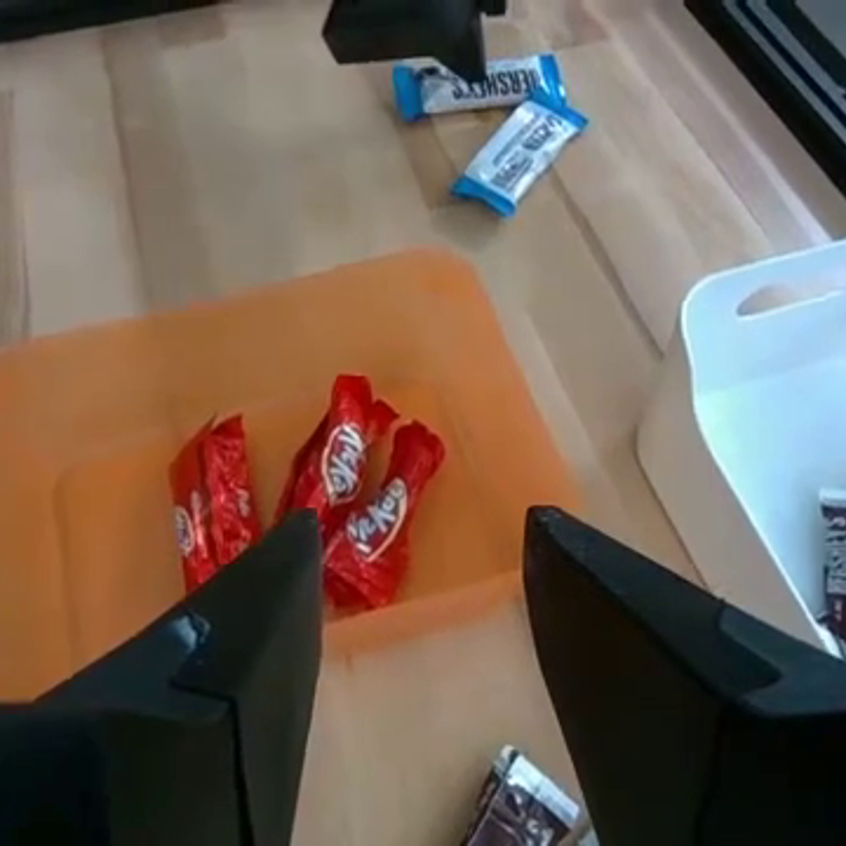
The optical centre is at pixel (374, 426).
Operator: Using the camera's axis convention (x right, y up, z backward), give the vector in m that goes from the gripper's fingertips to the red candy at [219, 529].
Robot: (-0.065, -0.022, -0.166)
